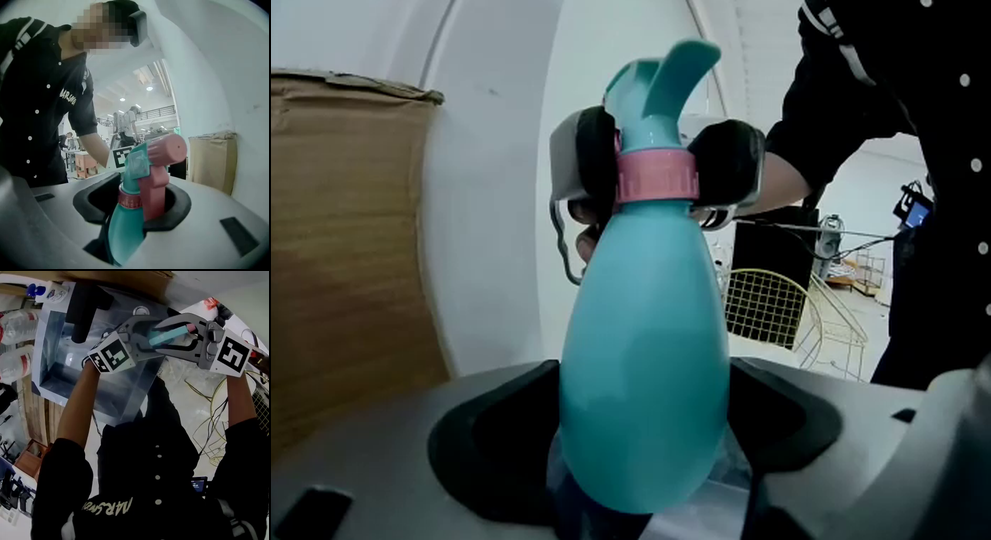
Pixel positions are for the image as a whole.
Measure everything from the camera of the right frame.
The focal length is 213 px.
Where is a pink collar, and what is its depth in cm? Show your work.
Position in the image: (656, 174)
Endpoints: (656, 149), (657, 200)
Size in the image = √((657 - 656)² + (200 - 149)²) = 51 px
Physical size ≈ 1.5 cm
Depth = focal length · physical size / size in the image = 213 · 1.5 / 51 = 6.3 cm
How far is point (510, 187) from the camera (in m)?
0.151
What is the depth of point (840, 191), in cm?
230.5
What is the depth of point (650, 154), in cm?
6.1
